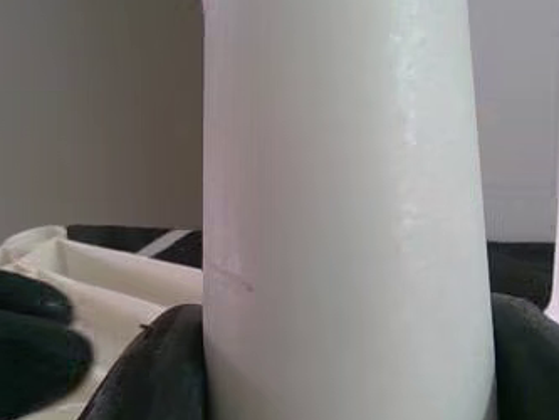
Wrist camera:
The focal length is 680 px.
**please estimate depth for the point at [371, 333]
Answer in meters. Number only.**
0.067

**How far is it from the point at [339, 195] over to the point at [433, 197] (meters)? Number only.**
0.011

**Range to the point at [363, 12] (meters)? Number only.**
0.073

